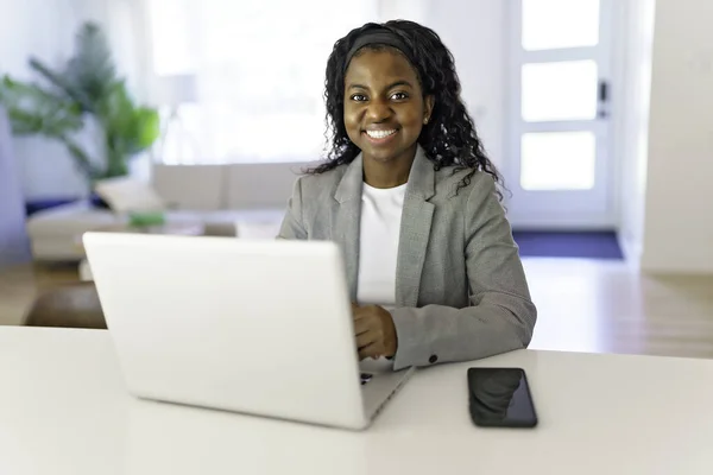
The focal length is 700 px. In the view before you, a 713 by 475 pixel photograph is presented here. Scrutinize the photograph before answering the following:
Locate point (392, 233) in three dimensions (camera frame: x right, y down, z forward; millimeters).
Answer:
(75, -9, 1448)

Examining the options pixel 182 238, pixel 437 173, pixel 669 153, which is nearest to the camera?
pixel 182 238

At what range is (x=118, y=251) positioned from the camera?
0.86 meters

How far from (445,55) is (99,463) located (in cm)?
101

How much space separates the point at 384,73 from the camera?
1331 millimetres

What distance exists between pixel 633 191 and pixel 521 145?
1.32 metres

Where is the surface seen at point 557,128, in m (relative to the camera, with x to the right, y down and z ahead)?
(1.76, -0.95, 6.14)

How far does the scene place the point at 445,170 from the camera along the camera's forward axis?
1.46m

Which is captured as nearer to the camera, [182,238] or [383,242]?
[182,238]

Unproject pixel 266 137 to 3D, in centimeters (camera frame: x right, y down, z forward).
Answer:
(-81, -91, 634)

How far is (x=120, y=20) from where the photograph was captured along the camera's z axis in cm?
656

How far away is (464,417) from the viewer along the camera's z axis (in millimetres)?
895

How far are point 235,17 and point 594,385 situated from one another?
5.86 meters

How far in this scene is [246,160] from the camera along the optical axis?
6.35m

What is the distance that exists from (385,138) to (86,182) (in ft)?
19.1

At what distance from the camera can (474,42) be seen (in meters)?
6.00

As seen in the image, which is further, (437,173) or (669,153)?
(669,153)

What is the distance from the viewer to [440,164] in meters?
1.47

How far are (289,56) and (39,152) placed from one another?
7.92 ft

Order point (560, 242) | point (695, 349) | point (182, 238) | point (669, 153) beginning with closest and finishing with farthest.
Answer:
point (182, 238)
point (695, 349)
point (669, 153)
point (560, 242)

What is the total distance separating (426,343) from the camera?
1068 millimetres

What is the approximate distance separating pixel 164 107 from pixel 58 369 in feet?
19.0

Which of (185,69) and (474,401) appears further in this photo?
(185,69)
